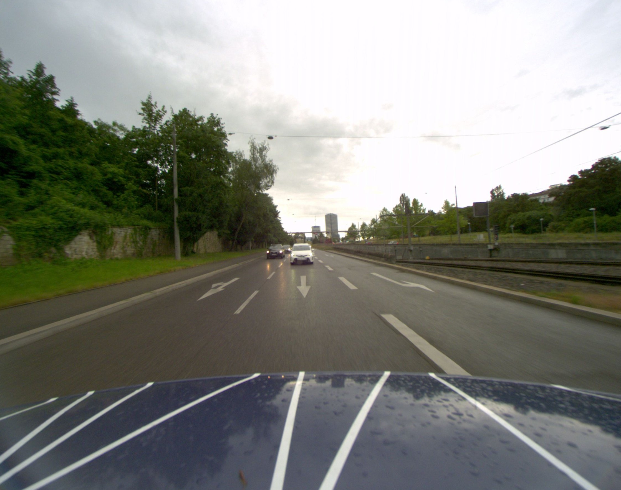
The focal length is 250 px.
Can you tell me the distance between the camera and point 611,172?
43033 mm

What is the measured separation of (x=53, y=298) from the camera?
722 cm

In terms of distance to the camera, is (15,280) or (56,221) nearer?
(15,280)

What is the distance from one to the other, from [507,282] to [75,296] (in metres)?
15.5

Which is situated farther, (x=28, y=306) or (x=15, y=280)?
(x=15, y=280)

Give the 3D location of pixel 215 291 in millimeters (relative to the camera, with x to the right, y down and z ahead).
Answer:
(-3574, 1726, 9312)

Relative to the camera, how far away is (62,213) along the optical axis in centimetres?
1279

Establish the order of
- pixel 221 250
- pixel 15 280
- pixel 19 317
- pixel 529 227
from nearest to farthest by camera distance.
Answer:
pixel 19 317 → pixel 15 280 → pixel 221 250 → pixel 529 227

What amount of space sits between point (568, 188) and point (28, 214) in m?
72.7

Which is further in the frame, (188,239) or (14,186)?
(188,239)

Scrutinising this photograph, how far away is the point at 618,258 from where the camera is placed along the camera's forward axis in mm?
18810

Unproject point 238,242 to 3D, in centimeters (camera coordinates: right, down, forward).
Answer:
(-1270, -33, 4356)

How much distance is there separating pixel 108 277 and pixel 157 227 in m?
11.5

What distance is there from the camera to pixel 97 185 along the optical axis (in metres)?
18.6

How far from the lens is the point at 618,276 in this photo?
11562 mm

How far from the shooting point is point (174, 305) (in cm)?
713

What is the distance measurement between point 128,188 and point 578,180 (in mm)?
65555

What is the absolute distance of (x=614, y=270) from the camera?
13.4 m

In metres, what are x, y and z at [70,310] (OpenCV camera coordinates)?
(-6.19, 1.68, 6.27)

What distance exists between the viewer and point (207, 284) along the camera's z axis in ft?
36.2

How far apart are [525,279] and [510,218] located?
71833 millimetres

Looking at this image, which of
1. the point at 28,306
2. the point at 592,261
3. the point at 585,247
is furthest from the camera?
the point at 585,247

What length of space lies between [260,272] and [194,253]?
14644 millimetres
